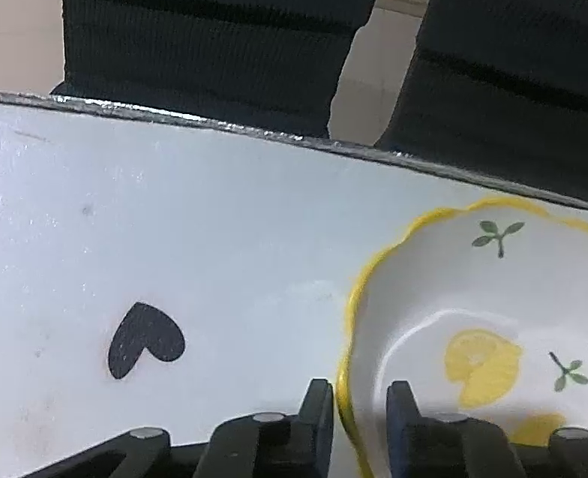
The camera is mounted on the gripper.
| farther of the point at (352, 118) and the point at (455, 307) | the point at (352, 118) |
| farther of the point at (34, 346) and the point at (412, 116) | the point at (412, 116) |
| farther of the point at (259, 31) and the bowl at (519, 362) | the point at (259, 31) |
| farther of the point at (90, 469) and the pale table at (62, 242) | the pale table at (62, 242) |
